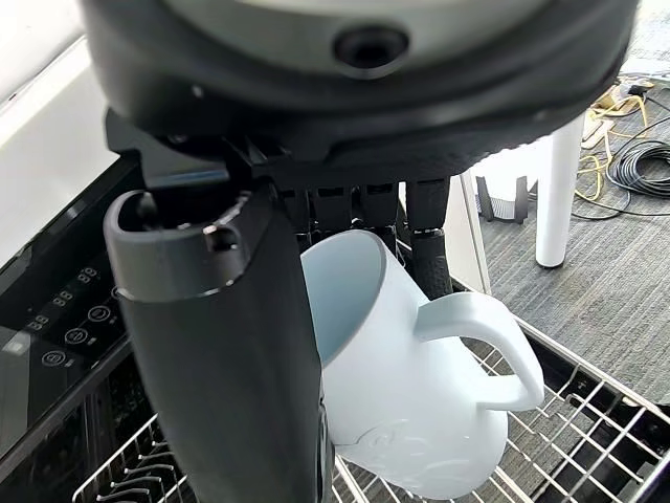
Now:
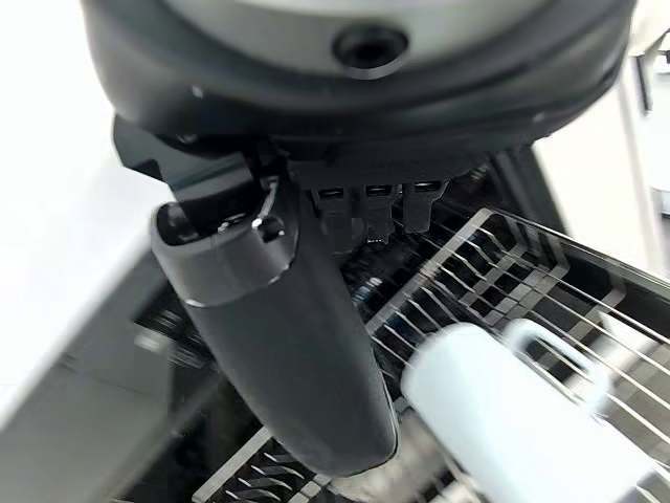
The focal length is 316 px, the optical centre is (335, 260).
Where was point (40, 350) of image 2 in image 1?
out of view
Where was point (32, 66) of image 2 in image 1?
out of view
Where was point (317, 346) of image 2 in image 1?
on the gripper
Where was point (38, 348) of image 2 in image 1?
out of view
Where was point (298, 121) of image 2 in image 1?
on the gripper
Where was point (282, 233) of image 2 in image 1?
moved
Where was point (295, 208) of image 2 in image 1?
on the gripper
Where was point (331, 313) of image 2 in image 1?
on the gripper
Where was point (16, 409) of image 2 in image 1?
out of view
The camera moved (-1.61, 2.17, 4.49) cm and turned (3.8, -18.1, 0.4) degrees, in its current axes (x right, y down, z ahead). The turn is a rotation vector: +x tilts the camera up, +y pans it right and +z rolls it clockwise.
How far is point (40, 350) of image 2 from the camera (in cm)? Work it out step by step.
Match in image 1: out of view, so can't triangulate
Depth by eye: about 18.4 cm
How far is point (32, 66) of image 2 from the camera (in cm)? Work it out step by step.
Match in image 1: out of view, so can't triangulate
Depth by eye: about 12.6 cm
